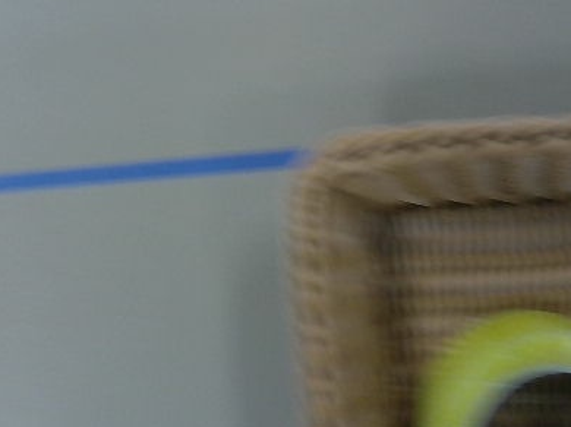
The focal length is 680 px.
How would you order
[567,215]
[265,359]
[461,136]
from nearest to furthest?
[461,136] → [567,215] → [265,359]

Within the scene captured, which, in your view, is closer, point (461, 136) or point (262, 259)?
point (461, 136)

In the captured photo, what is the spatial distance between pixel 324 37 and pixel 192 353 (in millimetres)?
185

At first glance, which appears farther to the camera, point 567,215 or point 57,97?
point 57,97

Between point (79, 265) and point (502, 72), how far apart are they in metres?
0.250

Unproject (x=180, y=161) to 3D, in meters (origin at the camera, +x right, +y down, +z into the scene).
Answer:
(-0.057, -0.028, 0.368)

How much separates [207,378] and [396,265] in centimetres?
11.9

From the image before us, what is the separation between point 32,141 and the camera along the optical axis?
37.6 centimetres

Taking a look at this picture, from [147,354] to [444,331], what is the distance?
6.25 inches

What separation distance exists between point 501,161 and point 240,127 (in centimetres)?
13.6

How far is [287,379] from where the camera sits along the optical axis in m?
0.367

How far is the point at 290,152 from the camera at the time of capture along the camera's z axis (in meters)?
0.361

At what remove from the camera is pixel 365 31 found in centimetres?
35.5

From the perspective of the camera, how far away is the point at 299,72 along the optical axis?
359mm

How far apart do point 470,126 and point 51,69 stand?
0.230 meters

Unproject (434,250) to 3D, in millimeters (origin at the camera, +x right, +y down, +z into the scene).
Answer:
(75, 19, 348)

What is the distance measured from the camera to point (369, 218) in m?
0.348

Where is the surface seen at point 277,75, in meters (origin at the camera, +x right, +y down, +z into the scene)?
(-0.004, -0.074, 0.361)

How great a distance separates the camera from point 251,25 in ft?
1.183

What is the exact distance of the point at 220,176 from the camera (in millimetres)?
366

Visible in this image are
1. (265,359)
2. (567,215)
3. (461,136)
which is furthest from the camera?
(265,359)

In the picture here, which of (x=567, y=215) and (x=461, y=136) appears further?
(x=567, y=215)

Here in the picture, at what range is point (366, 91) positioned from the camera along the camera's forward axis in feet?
1.171
